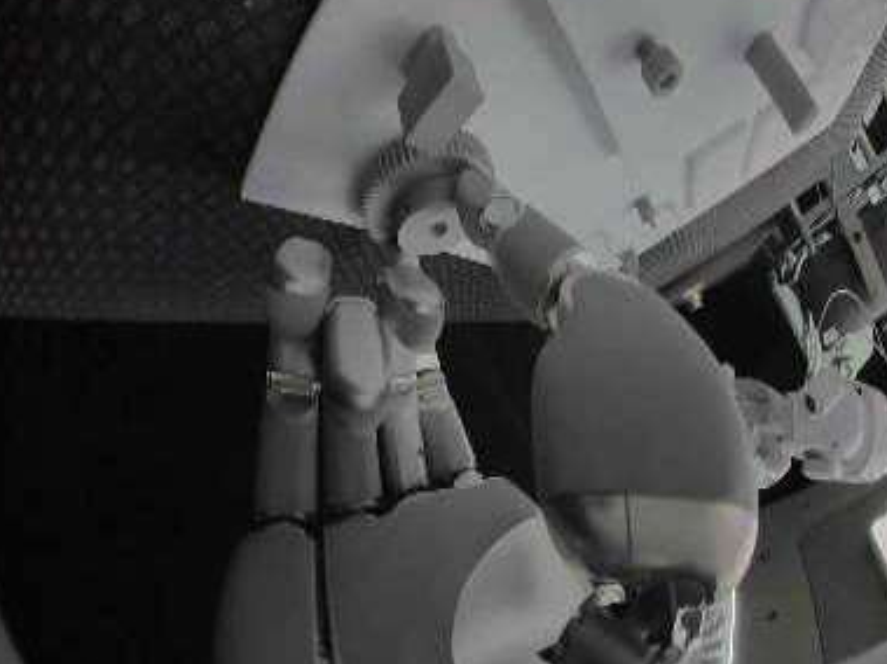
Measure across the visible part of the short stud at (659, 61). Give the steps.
True size: about 1.5 cm
Edges: (655, 41), (666, 93)
Apparent size = sqrt((666 - 655)^2 + (93 - 41)^2) = 53 px
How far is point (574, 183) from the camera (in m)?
0.179
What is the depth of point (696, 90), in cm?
11.5
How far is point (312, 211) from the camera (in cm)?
12.5
